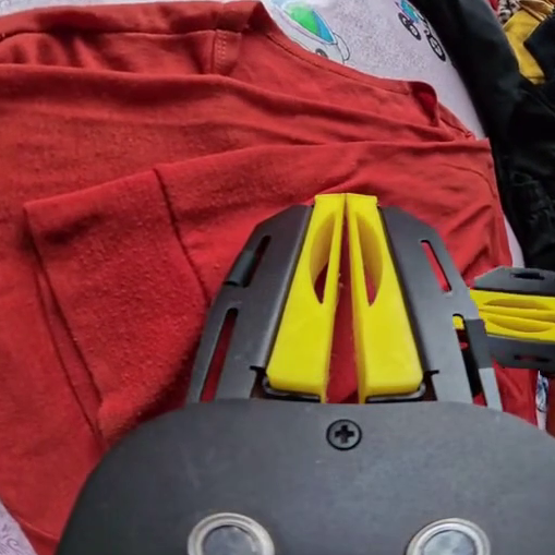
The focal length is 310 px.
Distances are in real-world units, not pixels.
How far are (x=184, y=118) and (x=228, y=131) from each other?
28 millimetres

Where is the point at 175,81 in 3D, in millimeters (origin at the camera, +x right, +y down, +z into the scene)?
(-66, -110, 153)

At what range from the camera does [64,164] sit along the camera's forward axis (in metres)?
0.127

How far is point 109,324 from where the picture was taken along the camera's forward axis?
0.458 ft

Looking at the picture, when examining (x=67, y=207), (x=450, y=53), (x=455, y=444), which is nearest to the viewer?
(x=455, y=444)

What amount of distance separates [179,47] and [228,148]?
8.0 centimetres

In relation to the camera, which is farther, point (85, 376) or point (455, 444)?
point (85, 376)

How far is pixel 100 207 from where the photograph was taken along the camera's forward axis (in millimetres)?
137

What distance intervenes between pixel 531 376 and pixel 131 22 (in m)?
0.803

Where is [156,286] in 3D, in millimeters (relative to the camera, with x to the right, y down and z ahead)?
(-61, 6, 153)

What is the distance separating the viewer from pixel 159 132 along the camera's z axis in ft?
0.509

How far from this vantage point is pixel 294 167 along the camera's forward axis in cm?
20.4

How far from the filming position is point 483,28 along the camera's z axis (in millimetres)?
386

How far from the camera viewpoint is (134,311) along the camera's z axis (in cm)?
14.6

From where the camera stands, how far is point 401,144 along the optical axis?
28.7cm

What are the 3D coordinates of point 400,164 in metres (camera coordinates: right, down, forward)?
(0.128, -0.116, 0.286)

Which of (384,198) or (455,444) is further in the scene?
(384,198)

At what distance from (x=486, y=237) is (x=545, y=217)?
1.107 feet

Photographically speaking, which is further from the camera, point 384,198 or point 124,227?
point 384,198

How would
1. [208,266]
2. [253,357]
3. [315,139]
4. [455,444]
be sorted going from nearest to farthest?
[455,444], [253,357], [208,266], [315,139]

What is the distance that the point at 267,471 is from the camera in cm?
5.1

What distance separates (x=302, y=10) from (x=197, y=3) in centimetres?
14.8

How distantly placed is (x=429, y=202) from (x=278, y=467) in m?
0.318
